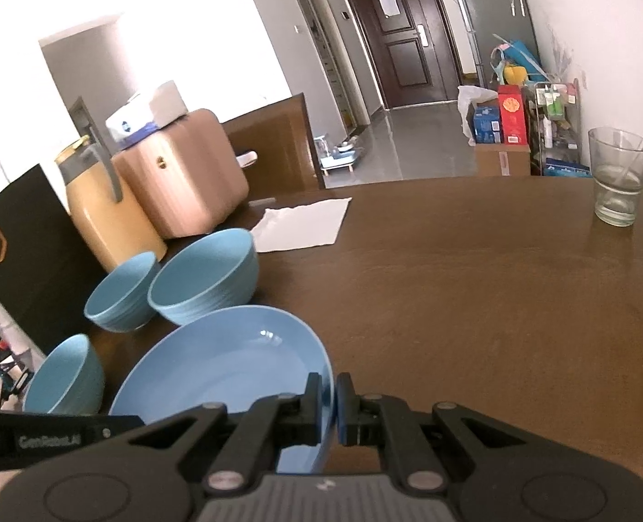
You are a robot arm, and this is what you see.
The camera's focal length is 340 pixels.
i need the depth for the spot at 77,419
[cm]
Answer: 14.1 centimetres
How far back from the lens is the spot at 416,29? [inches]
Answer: 144.6 inches
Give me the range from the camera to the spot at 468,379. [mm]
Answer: 241 millimetres
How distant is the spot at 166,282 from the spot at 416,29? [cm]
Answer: 479.1 centimetres
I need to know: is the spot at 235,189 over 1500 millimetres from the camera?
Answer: no
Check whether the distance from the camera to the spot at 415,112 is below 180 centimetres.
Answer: no
